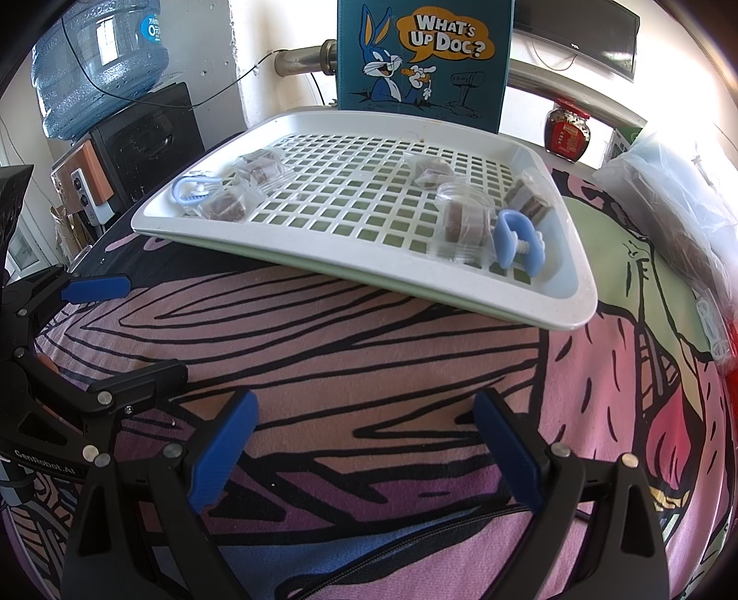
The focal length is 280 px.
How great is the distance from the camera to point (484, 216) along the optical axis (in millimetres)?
142

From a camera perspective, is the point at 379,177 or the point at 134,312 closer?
the point at 134,312

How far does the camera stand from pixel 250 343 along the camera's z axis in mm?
136

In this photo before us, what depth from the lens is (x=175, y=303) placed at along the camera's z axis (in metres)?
0.152

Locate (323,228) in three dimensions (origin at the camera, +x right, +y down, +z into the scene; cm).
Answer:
(-2.6, -5.2, 17.0)

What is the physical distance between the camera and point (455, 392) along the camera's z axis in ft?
0.389

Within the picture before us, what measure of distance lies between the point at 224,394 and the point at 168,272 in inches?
4.58

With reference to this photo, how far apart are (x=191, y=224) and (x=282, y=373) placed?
0.339ft

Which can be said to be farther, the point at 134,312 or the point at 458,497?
the point at 134,312

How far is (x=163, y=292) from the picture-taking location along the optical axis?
15.8cm

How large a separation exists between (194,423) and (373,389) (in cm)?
8.7

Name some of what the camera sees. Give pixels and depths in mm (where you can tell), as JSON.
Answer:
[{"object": "light blue clip", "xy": [192, 192], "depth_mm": 186}, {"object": "jar", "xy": [568, 129], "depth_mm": 293}, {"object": "teal cartoon box", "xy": [422, 56]}, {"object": "white slotted tray", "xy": [568, 305], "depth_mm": 102}, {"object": "water bottle", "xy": [99, 56]}]

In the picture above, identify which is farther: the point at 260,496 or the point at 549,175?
the point at 549,175

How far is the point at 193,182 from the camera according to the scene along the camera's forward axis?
18.8 centimetres

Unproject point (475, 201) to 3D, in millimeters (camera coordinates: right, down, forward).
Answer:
(74, -74, 169)

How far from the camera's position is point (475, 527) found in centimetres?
8.2

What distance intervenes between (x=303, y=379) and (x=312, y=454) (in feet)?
0.115

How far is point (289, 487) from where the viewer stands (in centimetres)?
9.4
